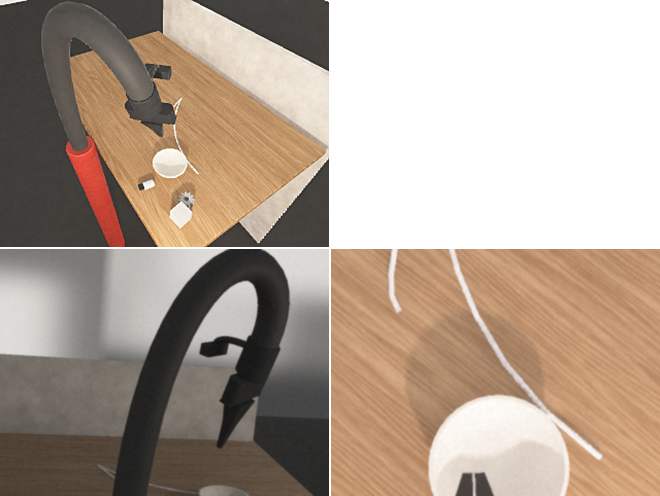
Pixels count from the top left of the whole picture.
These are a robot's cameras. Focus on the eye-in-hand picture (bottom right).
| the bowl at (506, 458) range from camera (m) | 0.31 |
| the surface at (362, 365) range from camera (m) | 0.30 |
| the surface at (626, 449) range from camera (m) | 0.33 |
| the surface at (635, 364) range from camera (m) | 0.34 |
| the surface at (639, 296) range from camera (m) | 0.35 |
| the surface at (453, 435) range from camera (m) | 0.30 |
